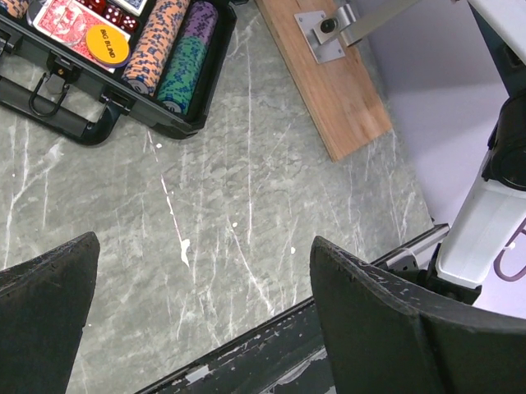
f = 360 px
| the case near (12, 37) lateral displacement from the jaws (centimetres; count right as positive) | -19.0 |
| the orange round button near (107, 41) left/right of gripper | left |
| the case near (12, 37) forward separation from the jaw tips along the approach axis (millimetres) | 244 |
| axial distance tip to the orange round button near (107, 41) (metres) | 0.304 |
